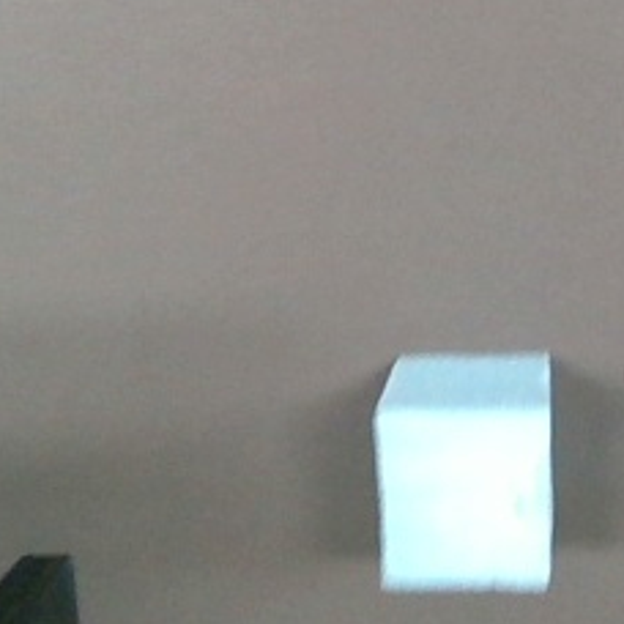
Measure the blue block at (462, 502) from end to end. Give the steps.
Physical size ≈ 8.5 cm
Edges: (462, 354), (462, 589)
Size in the image = 589 − 354 = 235 px
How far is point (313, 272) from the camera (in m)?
0.39
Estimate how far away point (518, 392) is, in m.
0.35
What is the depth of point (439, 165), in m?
0.38
